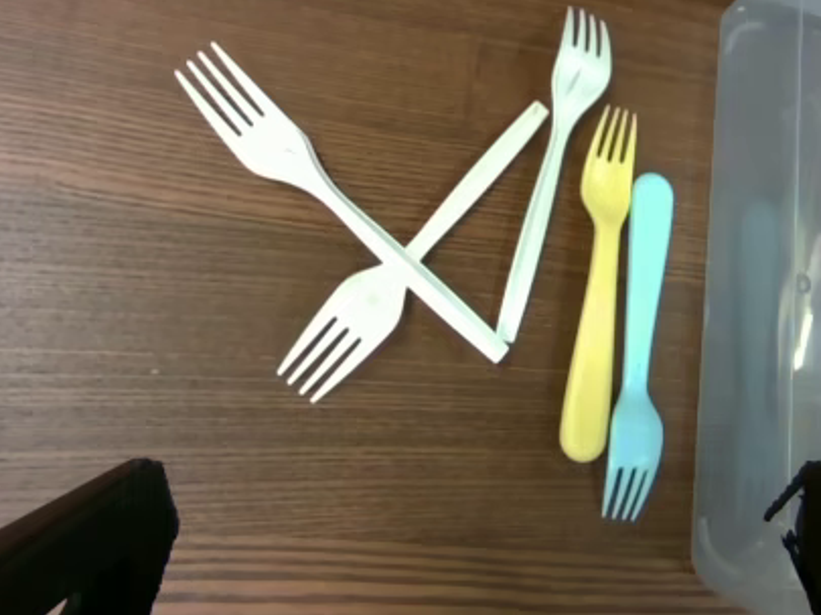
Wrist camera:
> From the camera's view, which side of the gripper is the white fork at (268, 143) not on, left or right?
right
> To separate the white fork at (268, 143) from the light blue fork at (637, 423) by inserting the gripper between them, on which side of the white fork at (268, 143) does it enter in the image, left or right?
right
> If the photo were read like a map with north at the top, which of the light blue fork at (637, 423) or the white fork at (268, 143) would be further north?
the white fork
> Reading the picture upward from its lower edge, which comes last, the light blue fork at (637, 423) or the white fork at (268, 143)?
the white fork
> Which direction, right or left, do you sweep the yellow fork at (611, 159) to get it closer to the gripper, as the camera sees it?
left
